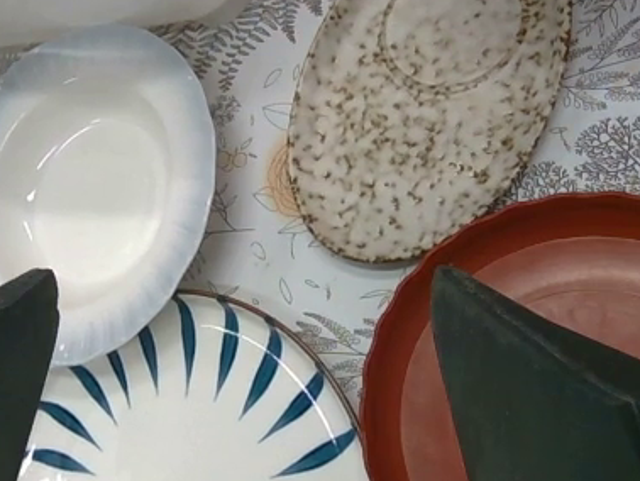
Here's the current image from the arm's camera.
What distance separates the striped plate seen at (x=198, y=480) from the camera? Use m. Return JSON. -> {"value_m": 0.31}
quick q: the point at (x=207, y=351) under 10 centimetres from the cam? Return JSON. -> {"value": false}
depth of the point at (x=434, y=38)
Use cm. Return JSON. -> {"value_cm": 31}
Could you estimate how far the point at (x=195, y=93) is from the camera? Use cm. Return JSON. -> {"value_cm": 31}
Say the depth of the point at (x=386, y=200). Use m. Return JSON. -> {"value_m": 0.30}
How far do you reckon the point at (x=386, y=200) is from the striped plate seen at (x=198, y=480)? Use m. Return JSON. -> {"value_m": 0.15}
